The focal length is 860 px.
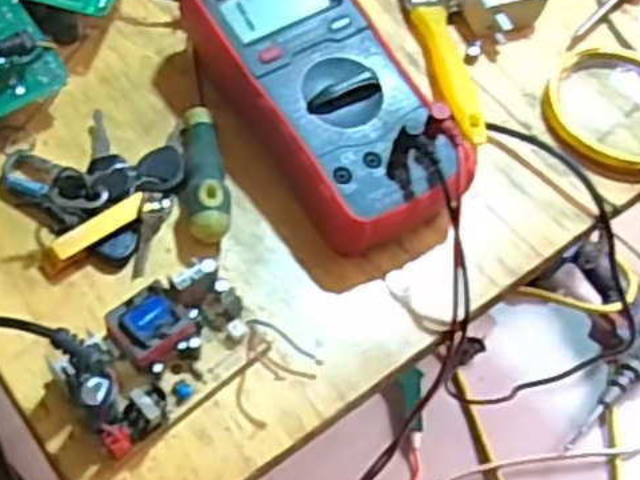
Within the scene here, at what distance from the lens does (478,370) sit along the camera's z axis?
1042 millimetres

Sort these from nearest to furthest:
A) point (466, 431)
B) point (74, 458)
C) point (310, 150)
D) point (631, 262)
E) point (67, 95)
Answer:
1. point (74, 458)
2. point (310, 150)
3. point (67, 95)
4. point (466, 431)
5. point (631, 262)

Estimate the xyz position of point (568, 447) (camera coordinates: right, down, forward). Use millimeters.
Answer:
(275, 230, 999)

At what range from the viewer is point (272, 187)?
471 mm

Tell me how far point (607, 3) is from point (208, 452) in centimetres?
40.1

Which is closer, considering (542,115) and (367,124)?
(367,124)

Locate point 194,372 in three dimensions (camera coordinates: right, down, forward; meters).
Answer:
(-0.061, 0.064, 0.412)

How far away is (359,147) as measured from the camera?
0.451m

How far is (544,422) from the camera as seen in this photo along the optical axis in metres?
1.012

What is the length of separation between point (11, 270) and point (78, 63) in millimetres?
142

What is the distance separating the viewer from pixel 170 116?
1.618 feet

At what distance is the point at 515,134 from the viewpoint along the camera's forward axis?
0.520 meters

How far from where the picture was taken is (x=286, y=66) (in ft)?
1.521

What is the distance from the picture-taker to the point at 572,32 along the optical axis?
0.565 meters

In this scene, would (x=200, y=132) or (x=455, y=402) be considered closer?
(x=200, y=132)

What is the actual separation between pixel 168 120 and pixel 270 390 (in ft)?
0.565

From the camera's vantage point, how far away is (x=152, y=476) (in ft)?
1.275

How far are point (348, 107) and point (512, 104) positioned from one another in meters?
0.127

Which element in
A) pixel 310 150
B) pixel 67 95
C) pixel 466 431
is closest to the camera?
pixel 310 150

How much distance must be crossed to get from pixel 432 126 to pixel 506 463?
2.058 ft

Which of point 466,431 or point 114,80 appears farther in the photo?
point 466,431

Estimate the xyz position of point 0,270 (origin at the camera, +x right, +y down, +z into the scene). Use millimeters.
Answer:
(-164, 16, 428)

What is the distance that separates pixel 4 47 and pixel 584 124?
1.119 ft
